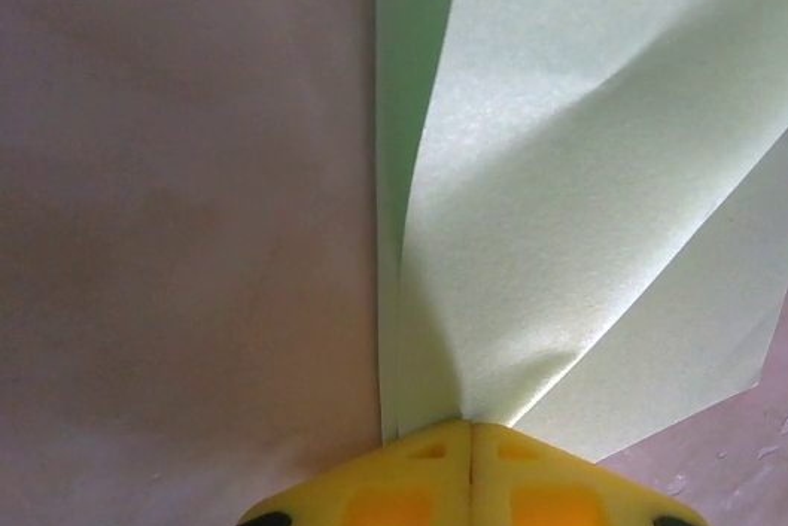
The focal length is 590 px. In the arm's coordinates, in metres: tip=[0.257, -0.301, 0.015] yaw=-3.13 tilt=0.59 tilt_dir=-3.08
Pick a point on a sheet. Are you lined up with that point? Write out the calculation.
Sheet: at (596, 175)
Spot straight below the gripper: (465, 445)
Offset right in the picture ≈ 0.018 m
Offset up in the picture ≈ 0.045 m
Picture right, in the arm's axes = (cos(yaw), sin(yaw)) = (cos(-3.13), sin(-3.13)) = (-1.000, -0.012)
Picture up, in the arm's axes = (-sin(yaw), cos(yaw)) = (0.012, -1.000)
Move = offset right * picture right + offset up * picture up = 0.018 * (-1.000, -0.012) + 0.045 * (0.012, -1.000) = (-0.017, -0.045) m
Target = tip + move = (0.257, -0.301) + (-0.017, -0.045) = (0.240, -0.346) m
Distance to move = sqrt((-0.017)^2 + (-0.045)^2) = 0.048 m
Lined up (within 0.02 m)? 0.048 >= 0.02, so no
